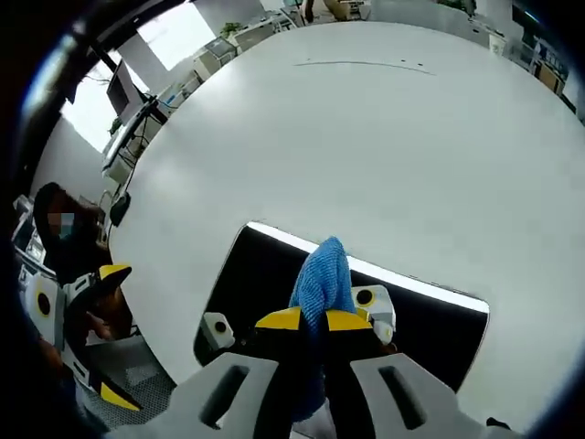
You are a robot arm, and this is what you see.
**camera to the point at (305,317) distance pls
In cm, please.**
Around 9.1 centimeters.

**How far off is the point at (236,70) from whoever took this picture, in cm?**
45.9 centimeters, roughly.

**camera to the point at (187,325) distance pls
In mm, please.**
It's roughly 160 millimeters from the lens.

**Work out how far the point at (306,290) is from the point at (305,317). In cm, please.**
Roughly 1.5 centimeters.

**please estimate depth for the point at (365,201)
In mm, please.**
Its depth is about 155 millimeters.

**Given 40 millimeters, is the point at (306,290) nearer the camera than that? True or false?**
False.

